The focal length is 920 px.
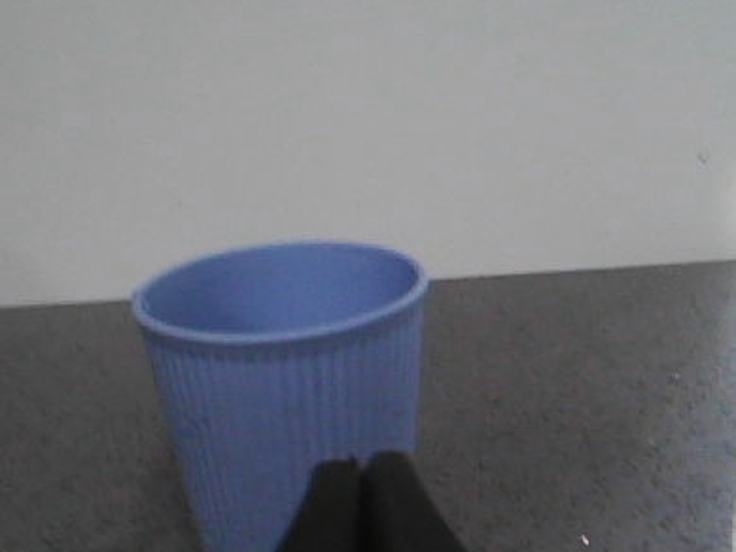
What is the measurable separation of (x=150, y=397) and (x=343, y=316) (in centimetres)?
18.4

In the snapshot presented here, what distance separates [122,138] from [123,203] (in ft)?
0.13

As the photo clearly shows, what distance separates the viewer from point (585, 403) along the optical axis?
0.41 m

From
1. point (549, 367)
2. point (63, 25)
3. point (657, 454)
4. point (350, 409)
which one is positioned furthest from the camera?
point (63, 25)

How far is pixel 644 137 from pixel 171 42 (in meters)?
0.28

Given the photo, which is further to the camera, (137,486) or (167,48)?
(167,48)

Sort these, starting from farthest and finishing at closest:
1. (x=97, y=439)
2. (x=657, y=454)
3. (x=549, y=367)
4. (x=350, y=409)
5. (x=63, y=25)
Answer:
(x=63, y=25) > (x=549, y=367) > (x=97, y=439) > (x=657, y=454) > (x=350, y=409)

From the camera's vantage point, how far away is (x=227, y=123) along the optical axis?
0.55 metres

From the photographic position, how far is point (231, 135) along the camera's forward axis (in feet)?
1.81

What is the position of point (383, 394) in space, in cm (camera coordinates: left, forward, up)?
(-0.4, 24.2, -3.1)

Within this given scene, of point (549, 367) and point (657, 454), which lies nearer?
point (657, 454)

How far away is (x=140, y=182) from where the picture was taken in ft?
1.84

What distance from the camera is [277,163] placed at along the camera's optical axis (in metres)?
0.56

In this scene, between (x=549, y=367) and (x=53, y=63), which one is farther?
(x=53, y=63)

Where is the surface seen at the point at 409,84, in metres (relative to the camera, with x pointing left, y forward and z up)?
(-0.024, 0.543, 0.113)

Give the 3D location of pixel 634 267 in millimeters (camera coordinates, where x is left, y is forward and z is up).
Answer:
(-165, 572, 5)

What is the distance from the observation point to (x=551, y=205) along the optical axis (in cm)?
56.4

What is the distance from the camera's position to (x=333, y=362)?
229 mm

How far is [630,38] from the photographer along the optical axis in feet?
1.74

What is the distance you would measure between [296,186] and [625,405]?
0.809ft

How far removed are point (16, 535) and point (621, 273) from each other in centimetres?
37.4

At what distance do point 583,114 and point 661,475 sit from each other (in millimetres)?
258

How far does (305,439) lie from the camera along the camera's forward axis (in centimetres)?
23.6
